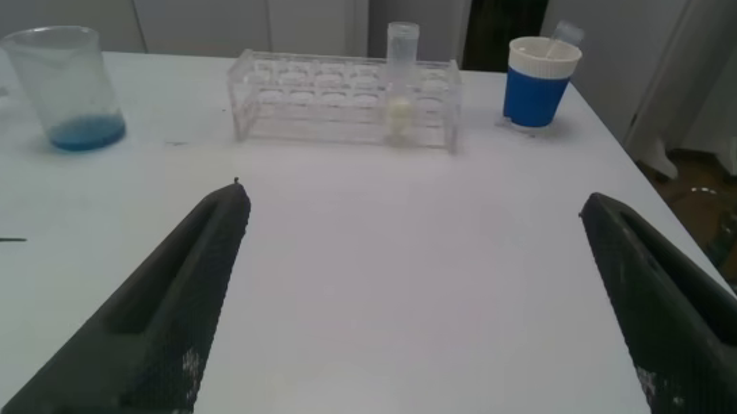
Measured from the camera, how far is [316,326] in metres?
0.293

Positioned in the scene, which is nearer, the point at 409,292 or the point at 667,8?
the point at 409,292

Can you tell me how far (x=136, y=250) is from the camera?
344 mm

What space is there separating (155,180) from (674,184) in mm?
1830

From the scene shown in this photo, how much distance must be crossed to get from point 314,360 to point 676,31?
156.9 cm

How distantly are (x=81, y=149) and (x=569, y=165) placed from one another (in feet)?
1.665

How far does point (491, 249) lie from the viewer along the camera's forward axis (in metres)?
0.355

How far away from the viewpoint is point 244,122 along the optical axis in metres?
0.478

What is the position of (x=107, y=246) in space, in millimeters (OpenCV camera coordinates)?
(-205, 32, 348)

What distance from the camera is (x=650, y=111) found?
150.7cm

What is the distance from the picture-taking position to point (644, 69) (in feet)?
4.676

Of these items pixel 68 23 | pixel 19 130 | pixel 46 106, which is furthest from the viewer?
pixel 68 23

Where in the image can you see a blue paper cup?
[542,84]

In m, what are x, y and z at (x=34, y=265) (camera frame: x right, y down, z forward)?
(-0.250, 0.044, 0.331)

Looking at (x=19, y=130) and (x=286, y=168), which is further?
(x=19, y=130)

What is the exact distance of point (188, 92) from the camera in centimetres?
57.6

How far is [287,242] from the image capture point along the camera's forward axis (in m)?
0.357

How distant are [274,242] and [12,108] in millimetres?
409
